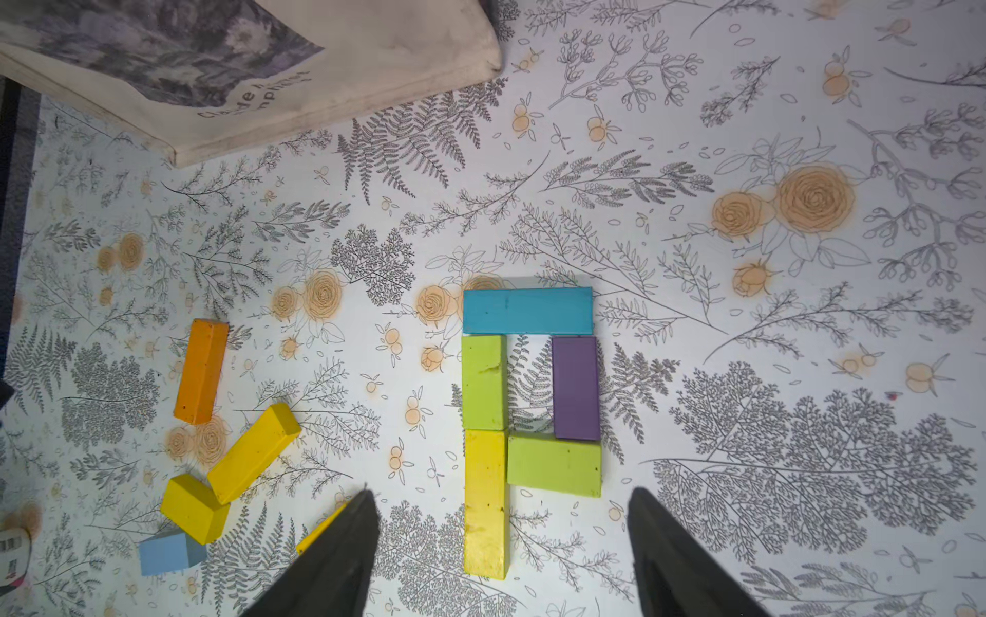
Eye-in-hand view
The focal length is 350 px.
1. What's the grasp width for the purple block at <573, 350>, in centimeters?
2.8
2. I need the length of the long yellow block at <275, 429>. (in centimeters)
9.5
3. For my lab report, what is the width of the long yellow block at <275, 429>, in centimeters?
3.4
